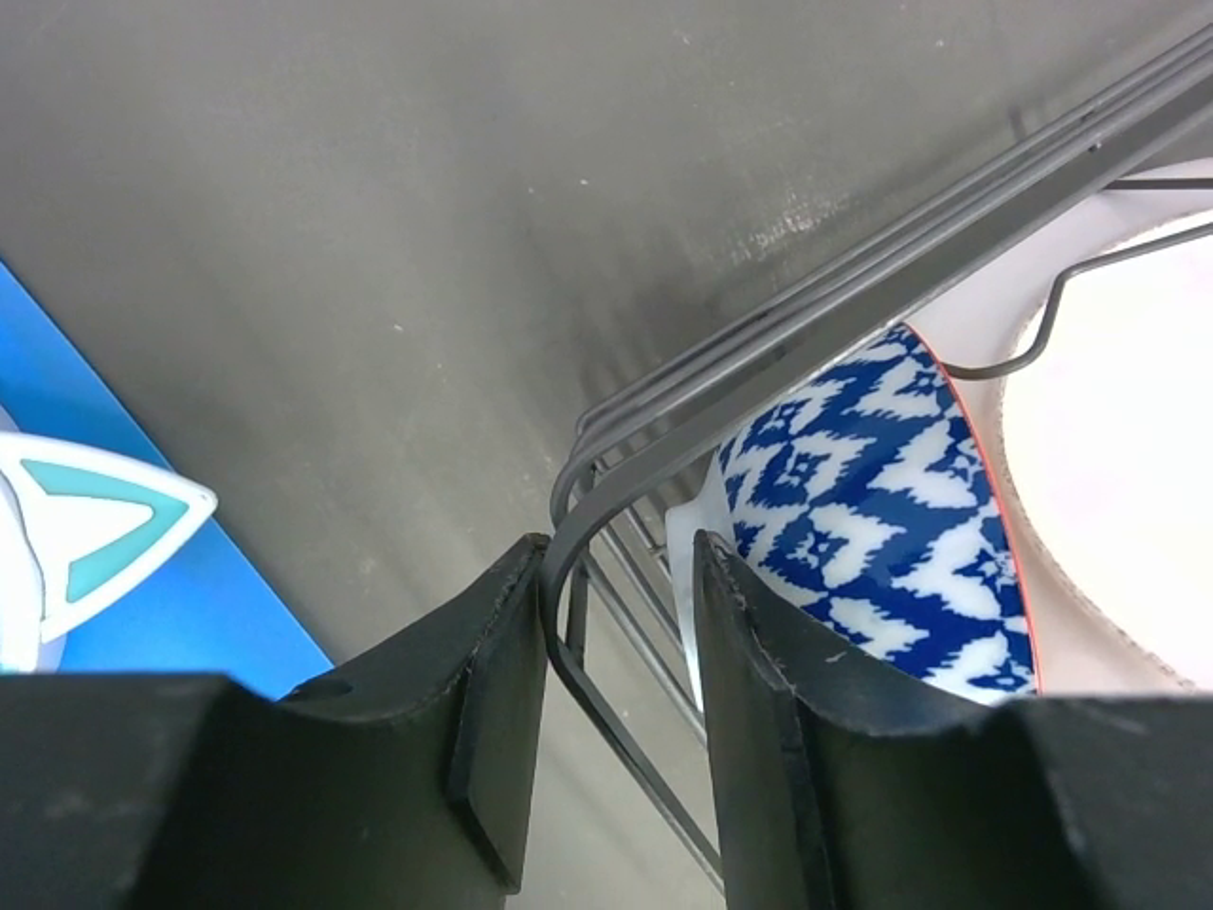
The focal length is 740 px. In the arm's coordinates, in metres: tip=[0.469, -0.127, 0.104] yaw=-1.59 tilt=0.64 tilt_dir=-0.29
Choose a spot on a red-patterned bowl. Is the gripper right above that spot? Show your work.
Red-patterned bowl: pixel (872, 512)
Where the gripper would land: (571, 451)
Offset right in the image ≈ 0.045 m
Offset up in the image ≈ 0.011 m (measured in the arm's xy plane; from this camera angle, the point appears below the landing spot)
Image right, in the arm's axes = (cos(yaw), sin(yaw)) = (cos(-1.59), sin(-1.59)) = (-0.019, -1.000)
Image up, in the arm's axes = (-sin(yaw), cos(yaw)) = (1.000, -0.019)
Move = offset right · image right + offset up · image up = 0.045 · (-0.019, -1.000) + 0.011 · (1.000, -0.019) = (0.010, -0.045) m
Target = tip + move = (0.469, -0.127) + (0.010, -0.045) = (0.479, -0.172) m
Length of the move = √(0.010² + (-0.045)²) = 0.046 m
Lined up (within 0.02 m)? 0.046 ≥ 0.02, so no
